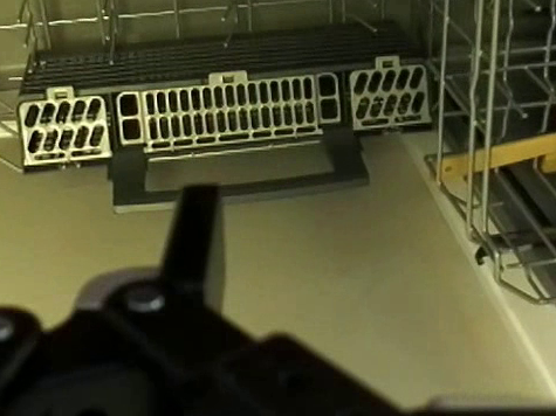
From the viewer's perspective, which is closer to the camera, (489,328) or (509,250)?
(509,250)

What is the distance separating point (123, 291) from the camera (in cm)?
11.8

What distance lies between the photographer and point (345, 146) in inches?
38.61

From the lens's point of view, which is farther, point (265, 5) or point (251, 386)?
point (265, 5)

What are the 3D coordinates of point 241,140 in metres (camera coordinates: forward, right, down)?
(0.984, -0.041, -0.078)

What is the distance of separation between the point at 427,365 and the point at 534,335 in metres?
0.095

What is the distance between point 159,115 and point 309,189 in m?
0.186

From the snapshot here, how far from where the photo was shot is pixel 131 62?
100.4 centimetres

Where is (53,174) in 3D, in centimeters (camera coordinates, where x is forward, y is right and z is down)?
(110.2, -28.6, -4.4)

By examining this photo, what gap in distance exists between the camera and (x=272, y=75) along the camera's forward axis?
0.961 metres

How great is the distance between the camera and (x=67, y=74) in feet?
3.202

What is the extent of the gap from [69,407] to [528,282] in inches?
24.99

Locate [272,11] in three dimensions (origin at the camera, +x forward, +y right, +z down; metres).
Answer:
(1.080, -0.007, -0.253)

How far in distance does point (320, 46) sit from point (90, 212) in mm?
341

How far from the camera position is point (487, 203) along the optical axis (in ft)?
2.259

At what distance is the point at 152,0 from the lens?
105.3cm

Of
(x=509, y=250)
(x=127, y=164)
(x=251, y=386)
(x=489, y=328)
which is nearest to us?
(x=251, y=386)

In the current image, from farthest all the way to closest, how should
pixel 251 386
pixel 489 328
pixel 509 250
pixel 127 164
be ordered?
pixel 127 164 → pixel 489 328 → pixel 509 250 → pixel 251 386

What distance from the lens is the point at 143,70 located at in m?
0.978

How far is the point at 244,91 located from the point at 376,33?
8.10 inches

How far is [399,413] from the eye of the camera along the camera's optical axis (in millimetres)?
88

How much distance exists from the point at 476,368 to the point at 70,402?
2.199ft

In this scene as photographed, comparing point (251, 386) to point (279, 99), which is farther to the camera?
point (279, 99)
